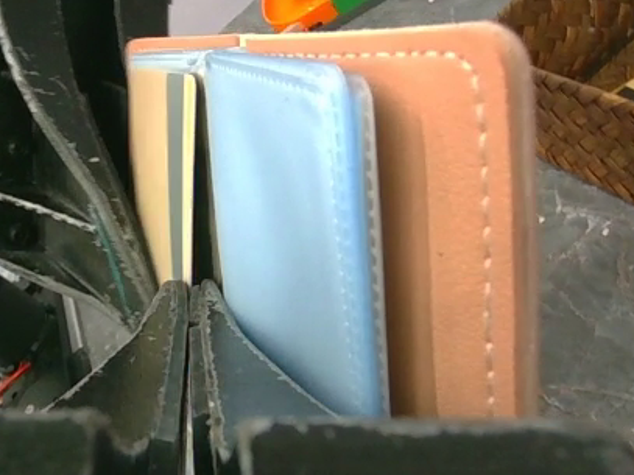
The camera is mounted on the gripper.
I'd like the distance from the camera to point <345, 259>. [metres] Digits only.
0.109
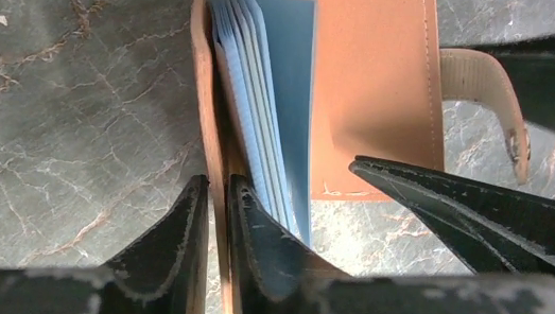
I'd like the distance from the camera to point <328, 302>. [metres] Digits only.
0.036
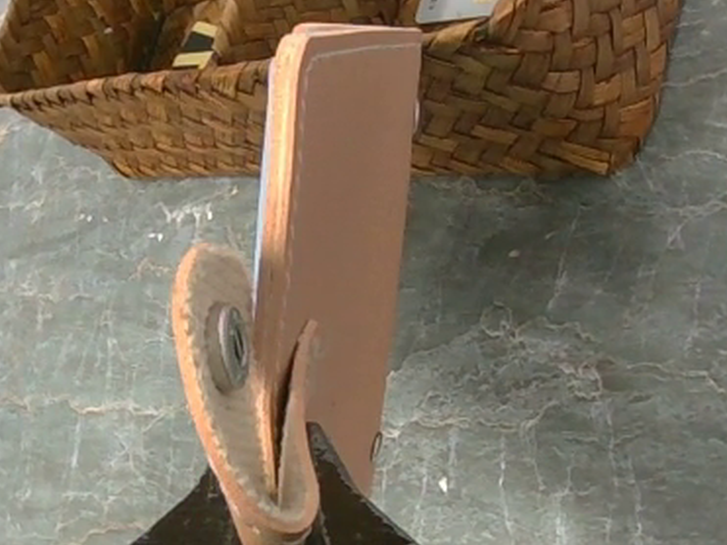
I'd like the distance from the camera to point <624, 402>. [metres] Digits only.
0.237
